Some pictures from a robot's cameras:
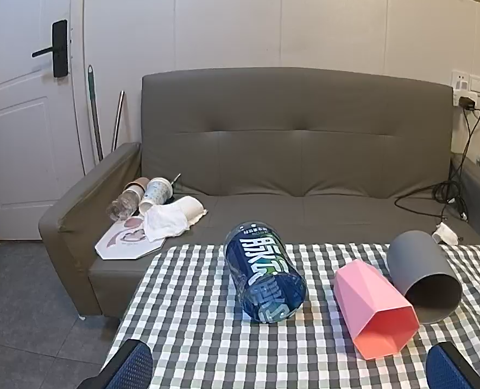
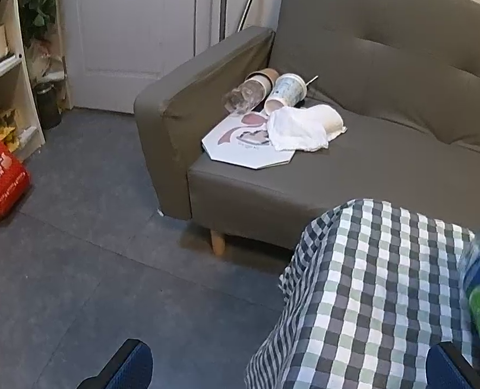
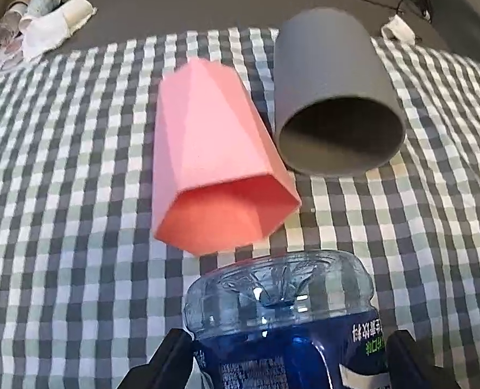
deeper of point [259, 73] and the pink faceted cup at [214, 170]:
Point [259, 73]
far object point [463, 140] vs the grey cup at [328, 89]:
Point [463, 140]
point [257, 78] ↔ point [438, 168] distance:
15.0 centimetres
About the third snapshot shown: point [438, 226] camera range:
18.0 centimetres
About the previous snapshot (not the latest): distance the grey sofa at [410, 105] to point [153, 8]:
102.1 centimetres
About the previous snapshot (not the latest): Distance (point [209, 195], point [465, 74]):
78.2 centimetres
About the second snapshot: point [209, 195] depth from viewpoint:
73.4 centimetres
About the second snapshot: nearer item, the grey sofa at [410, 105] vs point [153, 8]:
The grey sofa at [410, 105]
